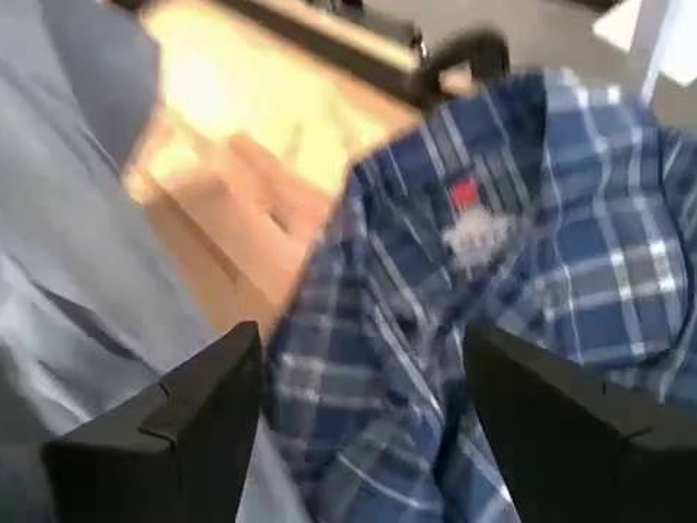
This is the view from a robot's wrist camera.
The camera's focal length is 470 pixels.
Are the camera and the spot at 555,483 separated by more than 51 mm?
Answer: Yes
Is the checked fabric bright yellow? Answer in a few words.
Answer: No, it's mostly blue.
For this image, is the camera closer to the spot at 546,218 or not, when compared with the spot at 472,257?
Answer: Yes
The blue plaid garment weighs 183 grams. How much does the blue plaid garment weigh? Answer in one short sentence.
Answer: The blue plaid garment weighs 183 grams.
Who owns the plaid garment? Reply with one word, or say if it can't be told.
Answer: Unknown
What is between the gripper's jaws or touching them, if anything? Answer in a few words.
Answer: Seemingly the blue plaid fabric.
